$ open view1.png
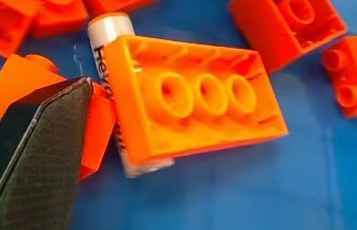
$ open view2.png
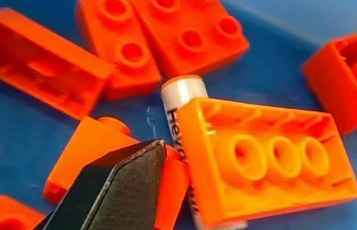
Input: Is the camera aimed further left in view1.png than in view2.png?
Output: No
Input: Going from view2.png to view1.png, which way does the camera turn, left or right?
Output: Right
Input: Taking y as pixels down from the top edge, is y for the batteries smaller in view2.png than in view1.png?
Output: No
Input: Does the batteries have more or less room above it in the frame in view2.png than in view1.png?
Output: More
